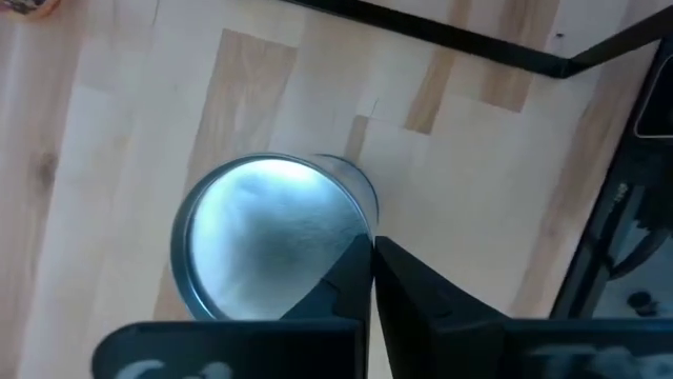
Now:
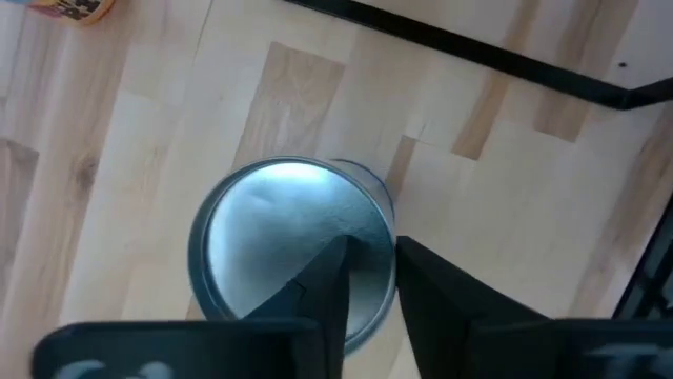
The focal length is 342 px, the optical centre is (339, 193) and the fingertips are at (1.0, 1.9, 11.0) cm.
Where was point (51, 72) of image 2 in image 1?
[2, 68]
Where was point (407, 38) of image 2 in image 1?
[355, 19]
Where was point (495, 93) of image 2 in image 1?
[442, 68]
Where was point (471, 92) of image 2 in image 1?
[419, 68]
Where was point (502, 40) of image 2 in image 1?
[446, 16]
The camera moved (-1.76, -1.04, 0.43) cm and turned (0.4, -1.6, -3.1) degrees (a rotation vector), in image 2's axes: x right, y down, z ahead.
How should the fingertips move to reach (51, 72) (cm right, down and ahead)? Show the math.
Same point in image 1: (2, 68)
Lens distortion: small, but the point shifts too little to triangulate reliably
Depth by eye ~ 21.3 cm
Right of the camera ~ -18.2 cm
Down from the camera ~ -7.6 cm
Offset = (right, down, depth) - fingertips = (-18.2, -7.6, 21.3) - (1.0, 1.9, 11.0) = (-19.2, -9.5, 10.3) cm
Between the fingers? no
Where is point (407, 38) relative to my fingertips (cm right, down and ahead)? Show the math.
Same point in image 1: (355, 19)
Lens distortion: small
With the camera's turn undone = (355, 19) rotated by (-0.4, 1.6, 3.1) degrees = (374, 23)
Disparity in x = 374 - 407 = -33 px
Pixels from centre = 374 - 339 = 35 px
Depth = (focal length * move right - pixels from centre * move ahead) / disparity = (342 * (-1.76) - 35 * 0.43) / (-33) = (-601.92 - 15.05) / (-33) = -616.97 / (-33) = 18.7 cm
Right of the camera = (x - centre x) * depth / focal length = (407 - 339) * 18.7 / 342 = 3.7 cm
Down from the camera = (y - centre y) * depth / focal length = (38 - 193) * 18.7 / 342 = -8.5 cm
Offset = (right, down, depth) - fingertips = (3.7, -8.5, 18.7) - (1.0, 1.9, 11.0) = (2.7, -10.4, 7.7) cm
Between the fingers? no
